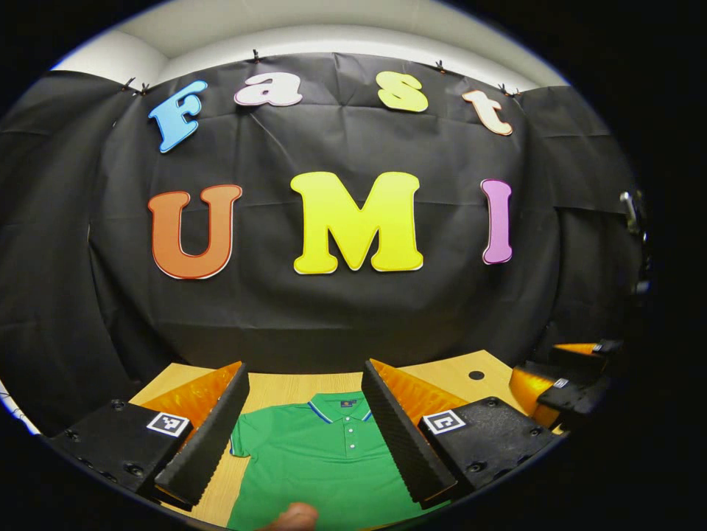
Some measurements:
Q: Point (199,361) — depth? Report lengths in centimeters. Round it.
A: 53 cm
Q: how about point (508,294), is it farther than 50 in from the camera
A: no
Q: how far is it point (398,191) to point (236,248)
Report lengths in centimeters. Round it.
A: 46 cm
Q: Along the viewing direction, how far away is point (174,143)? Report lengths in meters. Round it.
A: 0.49 m
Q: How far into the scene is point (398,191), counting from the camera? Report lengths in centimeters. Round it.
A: 61 cm
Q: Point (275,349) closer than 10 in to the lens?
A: no
